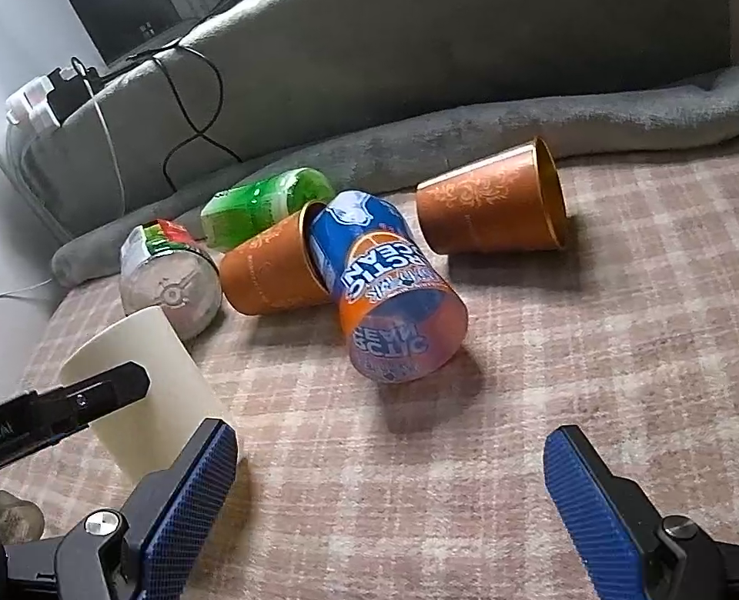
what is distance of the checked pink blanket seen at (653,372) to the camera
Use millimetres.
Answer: 203 mm
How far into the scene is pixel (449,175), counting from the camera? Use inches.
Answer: 11.3 in
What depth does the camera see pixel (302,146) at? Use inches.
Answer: 17.3 in
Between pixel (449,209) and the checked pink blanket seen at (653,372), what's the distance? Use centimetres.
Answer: 15.1 cm
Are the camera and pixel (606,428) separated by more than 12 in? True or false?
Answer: false
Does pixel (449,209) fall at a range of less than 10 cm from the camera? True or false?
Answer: false
